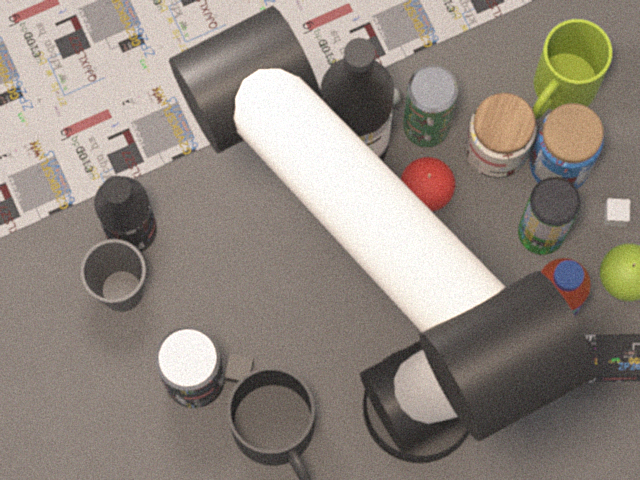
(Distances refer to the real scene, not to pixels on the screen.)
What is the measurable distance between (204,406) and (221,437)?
3.8 cm

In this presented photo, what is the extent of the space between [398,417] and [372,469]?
16.2cm

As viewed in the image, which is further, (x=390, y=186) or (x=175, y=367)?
(x=175, y=367)

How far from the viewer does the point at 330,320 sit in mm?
2110

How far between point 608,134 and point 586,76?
0.232 feet

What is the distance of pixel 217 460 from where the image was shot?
2072 mm

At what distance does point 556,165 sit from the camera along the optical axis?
2049 mm

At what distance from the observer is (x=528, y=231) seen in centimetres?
206.7

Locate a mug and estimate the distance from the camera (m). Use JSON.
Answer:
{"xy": [571, 61], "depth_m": 2.179}

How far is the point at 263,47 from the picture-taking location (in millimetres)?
1631

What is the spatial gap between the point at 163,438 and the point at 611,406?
483mm

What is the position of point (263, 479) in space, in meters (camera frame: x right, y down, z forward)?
(-0.060, 0.256, 2.067)

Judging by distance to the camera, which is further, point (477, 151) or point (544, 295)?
point (477, 151)

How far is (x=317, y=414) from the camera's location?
2.08 metres

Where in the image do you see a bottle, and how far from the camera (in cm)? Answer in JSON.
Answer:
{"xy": [126, 212], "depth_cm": 200.2}

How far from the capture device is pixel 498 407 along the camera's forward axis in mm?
1419

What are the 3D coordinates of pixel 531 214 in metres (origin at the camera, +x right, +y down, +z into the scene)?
(0.220, -0.027, 2.015)

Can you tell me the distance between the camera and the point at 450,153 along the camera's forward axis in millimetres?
2157

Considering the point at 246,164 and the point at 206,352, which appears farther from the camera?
the point at 246,164
